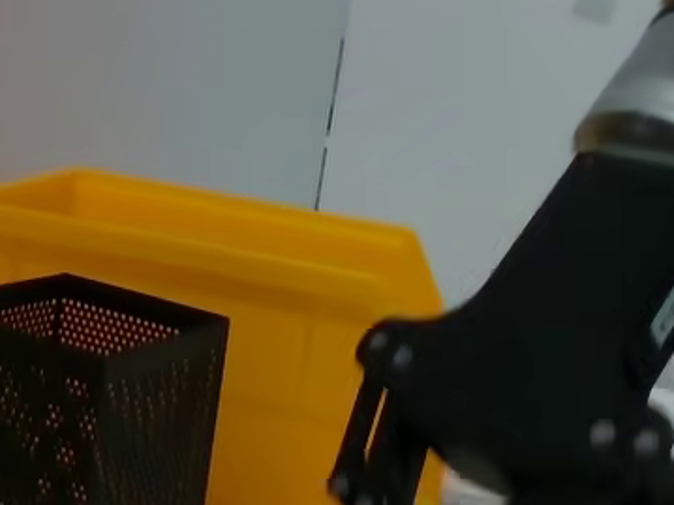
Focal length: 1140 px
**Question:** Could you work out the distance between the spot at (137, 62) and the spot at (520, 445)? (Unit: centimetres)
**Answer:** 49.1 cm

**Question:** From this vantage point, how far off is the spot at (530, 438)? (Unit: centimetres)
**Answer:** About 27.1 cm.

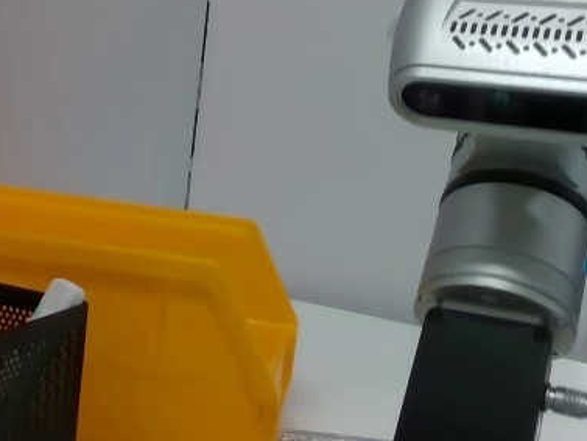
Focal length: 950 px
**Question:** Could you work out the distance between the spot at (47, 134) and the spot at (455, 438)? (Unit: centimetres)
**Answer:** 52.0 cm

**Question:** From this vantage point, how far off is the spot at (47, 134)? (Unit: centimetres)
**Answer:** About 74.0 cm.

